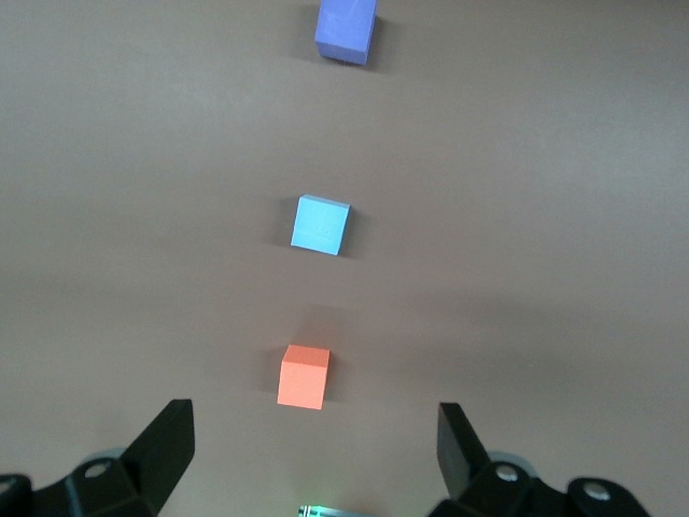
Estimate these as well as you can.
estimated width of the orange block at x=305, y=363 (centimeters) = 6.2
distant one of the blue block at x=346, y=21, the orange block at x=305, y=363 = orange block
